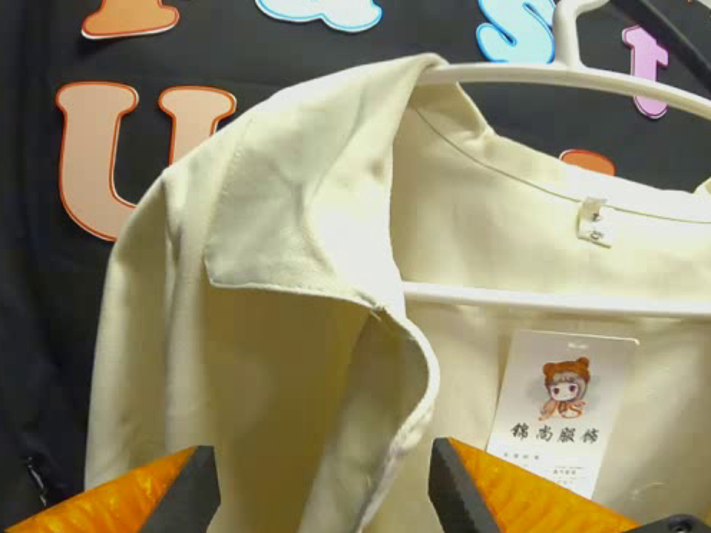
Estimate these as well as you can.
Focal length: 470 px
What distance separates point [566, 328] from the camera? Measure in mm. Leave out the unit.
173
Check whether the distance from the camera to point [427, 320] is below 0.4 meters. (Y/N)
Y.
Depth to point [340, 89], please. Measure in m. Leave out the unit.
0.157
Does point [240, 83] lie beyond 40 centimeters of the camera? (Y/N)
Y.
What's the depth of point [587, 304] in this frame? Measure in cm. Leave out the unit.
17.0
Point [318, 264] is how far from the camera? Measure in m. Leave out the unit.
0.124
